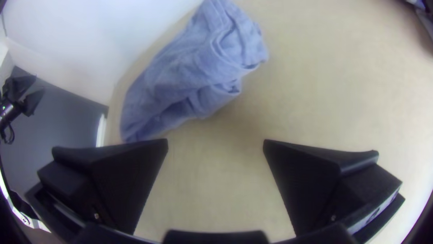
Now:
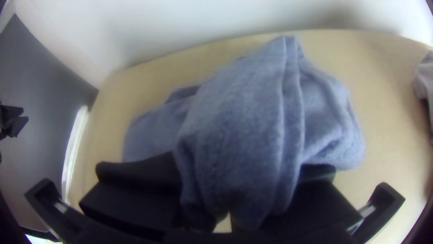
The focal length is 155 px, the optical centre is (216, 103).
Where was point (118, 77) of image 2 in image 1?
[122, 77]
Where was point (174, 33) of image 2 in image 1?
[156, 27]
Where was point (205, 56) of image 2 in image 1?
[175, 27]
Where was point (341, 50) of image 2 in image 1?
out of view
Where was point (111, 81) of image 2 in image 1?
[117, 84]
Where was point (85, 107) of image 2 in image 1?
[102, 116]
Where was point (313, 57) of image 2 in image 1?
out of view
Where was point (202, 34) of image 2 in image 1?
[177, 19]
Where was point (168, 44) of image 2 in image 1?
[155, 38]
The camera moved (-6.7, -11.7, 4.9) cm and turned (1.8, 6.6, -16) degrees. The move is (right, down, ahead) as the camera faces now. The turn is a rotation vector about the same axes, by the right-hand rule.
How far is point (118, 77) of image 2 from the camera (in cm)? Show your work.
In image 1: (122, 77)
Lens distortion: too large to triangulate
Depth ≈ 49.2 cm
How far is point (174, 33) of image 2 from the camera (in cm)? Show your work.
In image 1: (156, 27)
Lens distortion: too large to triangulate
Depth ≈ 45.4 cm
